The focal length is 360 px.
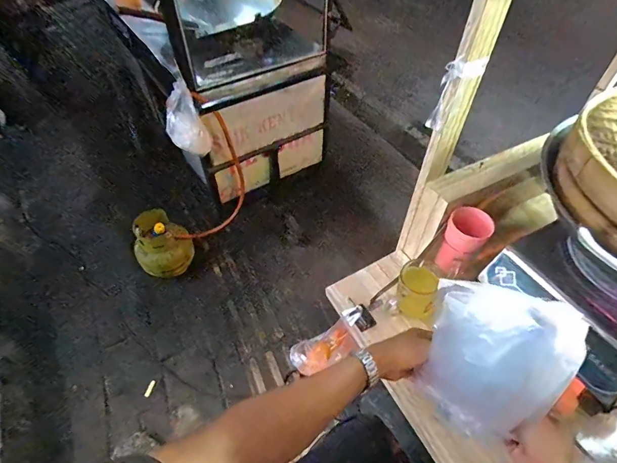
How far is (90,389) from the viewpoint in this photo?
4.704 ft

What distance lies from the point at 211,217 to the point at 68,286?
68.5 centimetres

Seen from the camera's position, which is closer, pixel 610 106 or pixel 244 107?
pixel 610 106

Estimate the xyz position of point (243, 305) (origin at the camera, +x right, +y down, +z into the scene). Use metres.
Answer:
(-0.309, 0.349, 1.704)

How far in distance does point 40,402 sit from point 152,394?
1.570 ft

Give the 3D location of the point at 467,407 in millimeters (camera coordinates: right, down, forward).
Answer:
(211, 234, 481)

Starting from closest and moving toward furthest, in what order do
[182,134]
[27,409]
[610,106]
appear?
[610,106], [182,134], [27,409]

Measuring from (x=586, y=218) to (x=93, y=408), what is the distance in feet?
5.700

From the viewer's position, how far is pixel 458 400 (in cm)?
48.7

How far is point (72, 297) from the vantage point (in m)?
1.602

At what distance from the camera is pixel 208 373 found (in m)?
1.500

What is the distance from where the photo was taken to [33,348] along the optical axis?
1.527 metres

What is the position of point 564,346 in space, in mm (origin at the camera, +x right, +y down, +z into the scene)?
(243, 109, 343)

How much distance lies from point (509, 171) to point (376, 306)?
0.362 m

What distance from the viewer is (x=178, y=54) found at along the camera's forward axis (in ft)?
3.407

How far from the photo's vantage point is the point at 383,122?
2688 millimetres

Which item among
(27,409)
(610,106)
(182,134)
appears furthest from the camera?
(27,409)

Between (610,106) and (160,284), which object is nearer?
(610,106)

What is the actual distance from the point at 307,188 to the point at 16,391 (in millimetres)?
1478

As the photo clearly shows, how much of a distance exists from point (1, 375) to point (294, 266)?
1270mm

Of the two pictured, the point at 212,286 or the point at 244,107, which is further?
the point at 212,286

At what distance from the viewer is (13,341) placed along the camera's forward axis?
1495mm

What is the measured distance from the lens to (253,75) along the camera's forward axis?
1.216 meters
